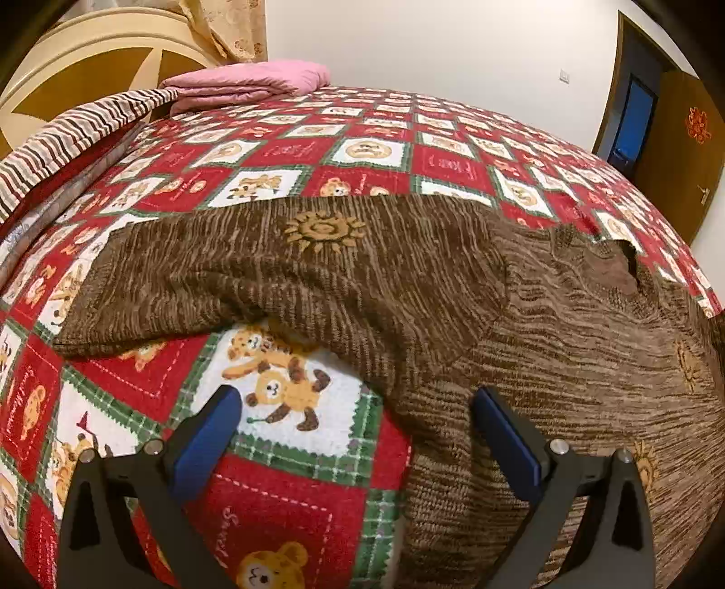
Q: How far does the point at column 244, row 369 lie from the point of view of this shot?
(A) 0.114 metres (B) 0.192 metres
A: (A)
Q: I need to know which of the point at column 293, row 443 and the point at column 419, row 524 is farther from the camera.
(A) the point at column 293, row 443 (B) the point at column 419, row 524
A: (A)
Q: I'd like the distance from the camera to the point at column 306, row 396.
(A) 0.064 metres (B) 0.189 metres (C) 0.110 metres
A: (C)
